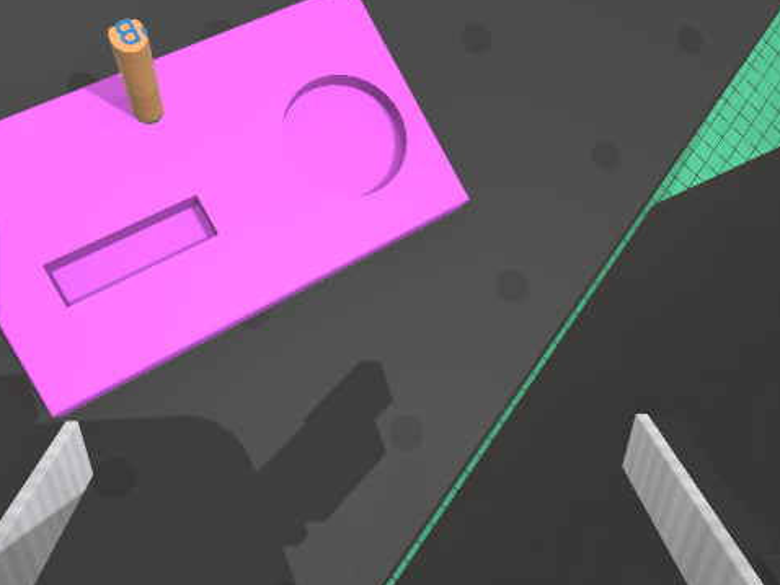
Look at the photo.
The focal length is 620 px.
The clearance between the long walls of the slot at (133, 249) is 0.011 m.
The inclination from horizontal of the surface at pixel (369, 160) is 0°.
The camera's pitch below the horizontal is 72°.
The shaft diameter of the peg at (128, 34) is 0.007 m.
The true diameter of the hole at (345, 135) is 0.032 m.
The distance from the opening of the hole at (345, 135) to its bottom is 0.005 m.
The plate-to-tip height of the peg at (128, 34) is 0.031 m.
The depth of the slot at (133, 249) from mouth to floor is 0.008 m.
